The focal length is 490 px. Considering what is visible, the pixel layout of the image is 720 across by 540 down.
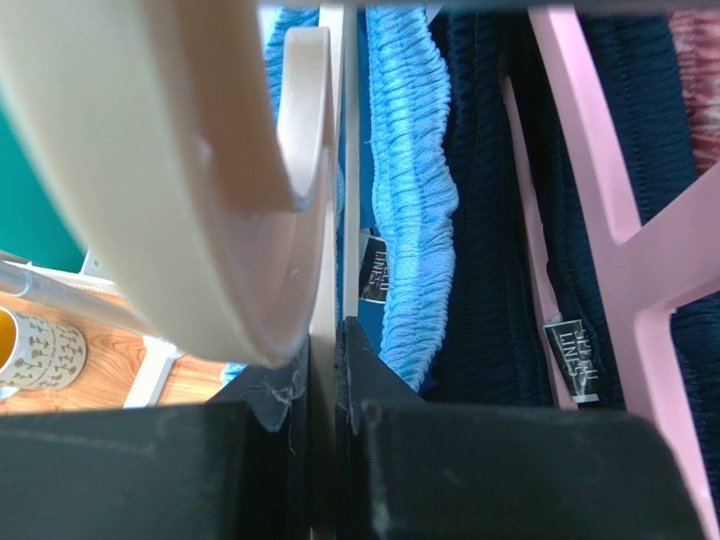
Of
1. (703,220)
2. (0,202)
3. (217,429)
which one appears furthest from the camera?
(0,202)

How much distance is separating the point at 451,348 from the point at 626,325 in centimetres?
8.9

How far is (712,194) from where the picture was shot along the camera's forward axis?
8.3cm

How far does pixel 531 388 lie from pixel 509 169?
90 millimetres

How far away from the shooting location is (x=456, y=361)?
196mm

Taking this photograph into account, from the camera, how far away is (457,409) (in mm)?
35

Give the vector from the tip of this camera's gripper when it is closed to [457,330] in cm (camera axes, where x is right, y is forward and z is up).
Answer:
(4.9, 4.9, -0.8)

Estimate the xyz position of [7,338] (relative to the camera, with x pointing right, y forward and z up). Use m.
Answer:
(-0.433, 0.564, -0.085)

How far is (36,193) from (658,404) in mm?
631

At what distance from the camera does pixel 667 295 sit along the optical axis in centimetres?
9.7

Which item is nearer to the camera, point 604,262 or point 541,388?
point 604,262

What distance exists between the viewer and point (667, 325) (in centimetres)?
10.7

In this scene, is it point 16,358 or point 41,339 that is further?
point 41,339

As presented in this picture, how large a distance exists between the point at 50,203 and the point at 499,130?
0.559 m

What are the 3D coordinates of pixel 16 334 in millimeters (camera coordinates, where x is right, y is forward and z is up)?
(-383, 511, -72)

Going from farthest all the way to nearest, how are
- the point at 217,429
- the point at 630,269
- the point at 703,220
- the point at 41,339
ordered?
1. the point at 41,339
2. the point at 630,269
3. the point at 703,220
4. the point at 217,429

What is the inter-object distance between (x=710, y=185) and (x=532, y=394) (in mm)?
134

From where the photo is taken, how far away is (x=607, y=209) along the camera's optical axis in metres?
0.117

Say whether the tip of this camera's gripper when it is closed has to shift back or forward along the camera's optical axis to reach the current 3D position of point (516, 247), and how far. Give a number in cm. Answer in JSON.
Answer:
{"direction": "forward", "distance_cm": 6.2}

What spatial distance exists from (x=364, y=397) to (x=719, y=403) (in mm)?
116

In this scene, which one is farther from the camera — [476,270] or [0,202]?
[0,202]

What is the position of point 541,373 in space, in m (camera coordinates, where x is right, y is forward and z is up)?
(0.074, 0.203, -0.042)

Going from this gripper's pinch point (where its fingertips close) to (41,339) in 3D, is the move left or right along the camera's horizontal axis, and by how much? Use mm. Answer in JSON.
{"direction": "left", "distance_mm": 366}

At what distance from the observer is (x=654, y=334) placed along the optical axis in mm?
107

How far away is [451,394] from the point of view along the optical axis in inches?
7.59

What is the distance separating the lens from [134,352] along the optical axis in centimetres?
61.1

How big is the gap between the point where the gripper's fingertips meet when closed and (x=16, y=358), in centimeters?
52.5
